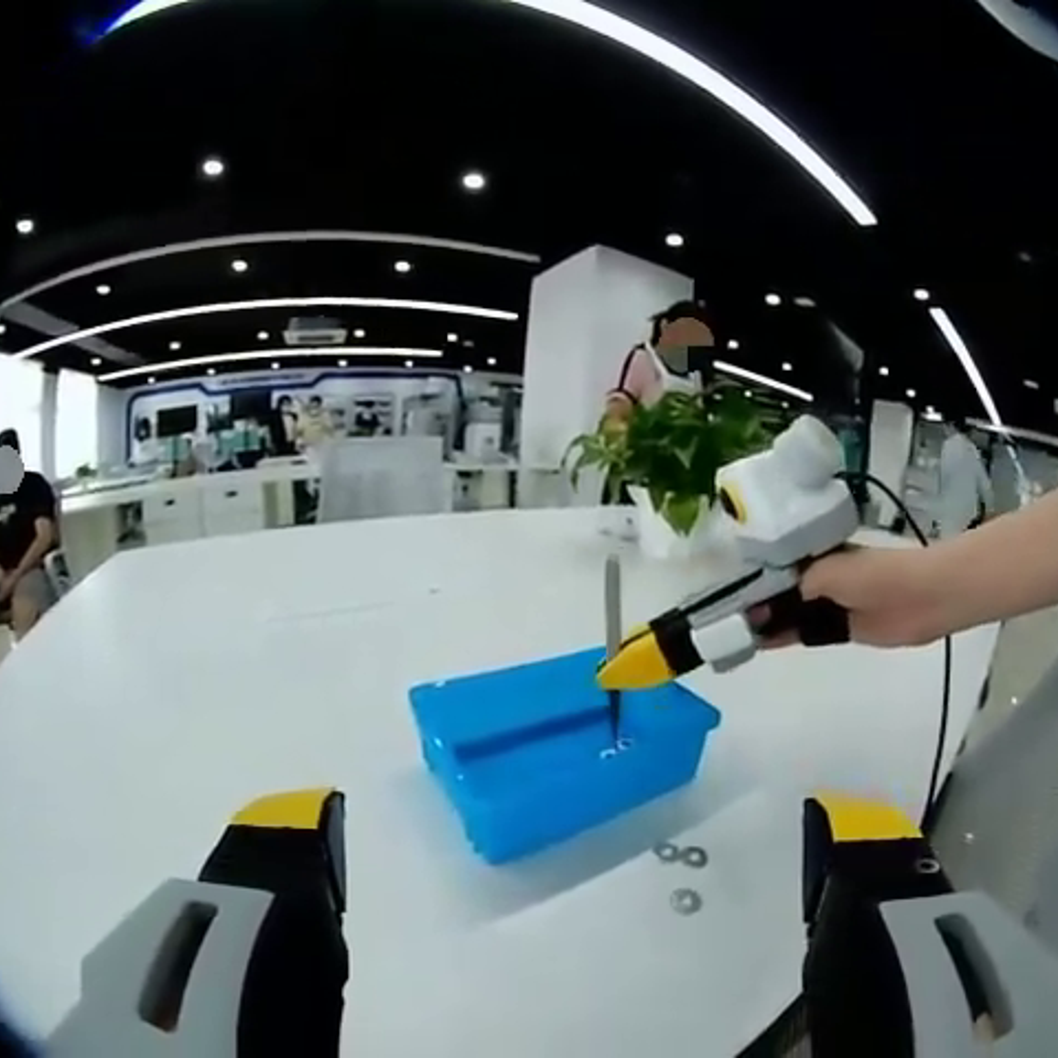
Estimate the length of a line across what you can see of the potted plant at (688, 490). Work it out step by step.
Real size: about 26.5 cm
Edges: (647, 408), (712, 538)
Size in the image = sqrt((712 - 647)^2 + (538 - 408)^2) = 145 px
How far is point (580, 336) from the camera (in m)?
2.990
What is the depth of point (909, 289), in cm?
244.2
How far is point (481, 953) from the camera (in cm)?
15.6
